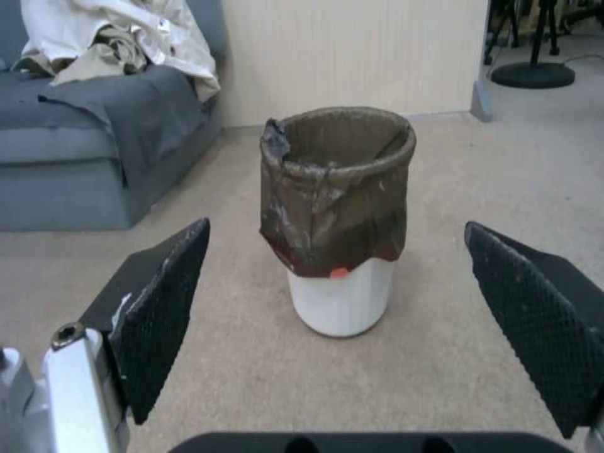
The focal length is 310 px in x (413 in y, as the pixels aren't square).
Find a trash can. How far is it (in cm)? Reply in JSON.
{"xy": [336, 247], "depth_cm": 44.7}
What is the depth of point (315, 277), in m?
0.47
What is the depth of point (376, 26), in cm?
131.6
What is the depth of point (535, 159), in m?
1.01
